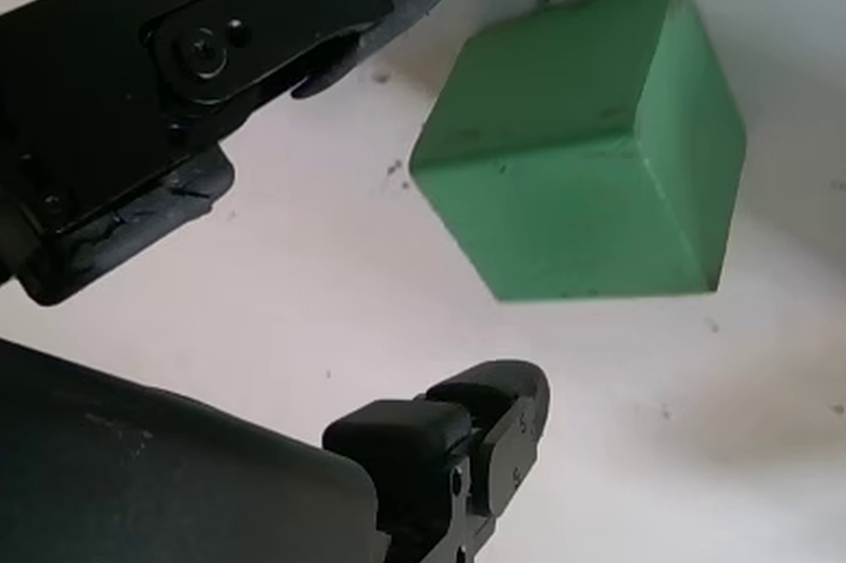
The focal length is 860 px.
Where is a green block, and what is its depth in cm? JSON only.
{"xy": [579, 153], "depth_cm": 15.0}
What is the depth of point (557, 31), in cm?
17.7
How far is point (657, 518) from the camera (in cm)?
35.7
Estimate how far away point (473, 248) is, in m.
0.187
